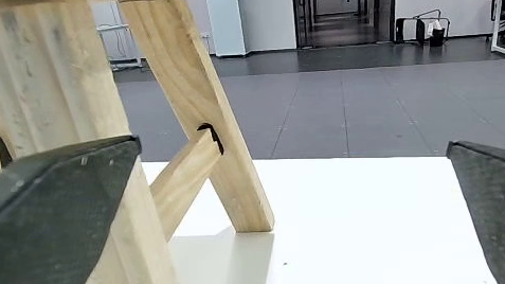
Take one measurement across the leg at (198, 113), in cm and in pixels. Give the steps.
Actual span ≈ 3.7 cm
Edges: (181, 123), (227, 99)
Apparent span = √((227 - 181)² + (123 - 99)²) = 52 px
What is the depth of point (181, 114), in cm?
23.0
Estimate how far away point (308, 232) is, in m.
0.283
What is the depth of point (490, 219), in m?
0.077
